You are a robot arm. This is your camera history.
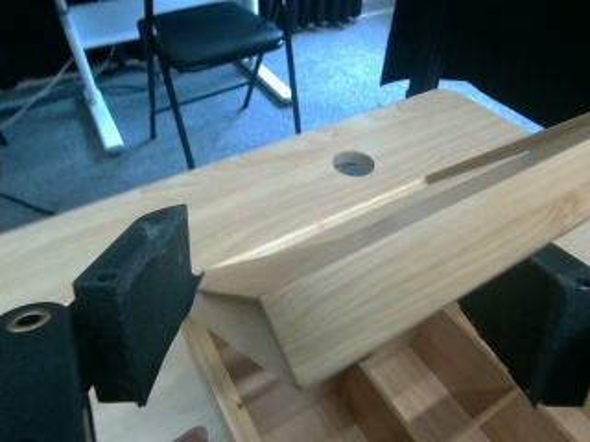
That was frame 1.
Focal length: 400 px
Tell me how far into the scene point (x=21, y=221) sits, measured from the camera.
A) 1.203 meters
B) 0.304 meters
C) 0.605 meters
A

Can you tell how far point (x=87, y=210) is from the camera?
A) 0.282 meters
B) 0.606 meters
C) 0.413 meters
C

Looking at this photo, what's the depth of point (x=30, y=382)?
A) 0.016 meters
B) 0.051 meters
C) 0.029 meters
B

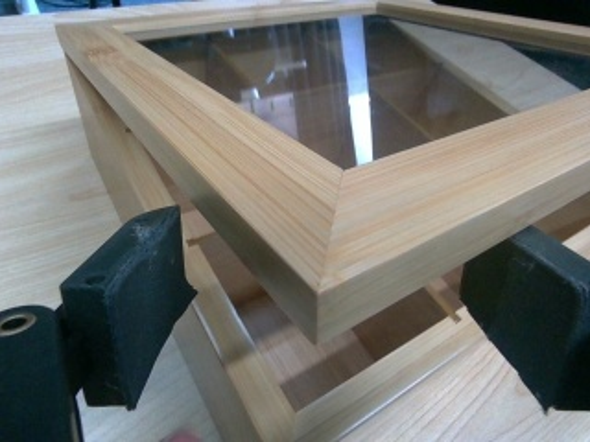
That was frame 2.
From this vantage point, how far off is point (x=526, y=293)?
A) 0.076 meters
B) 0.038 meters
A

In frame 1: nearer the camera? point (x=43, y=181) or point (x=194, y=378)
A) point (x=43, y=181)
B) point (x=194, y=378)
B

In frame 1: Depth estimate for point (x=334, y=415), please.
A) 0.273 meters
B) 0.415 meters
A

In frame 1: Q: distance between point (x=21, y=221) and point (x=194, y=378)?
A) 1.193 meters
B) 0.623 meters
A

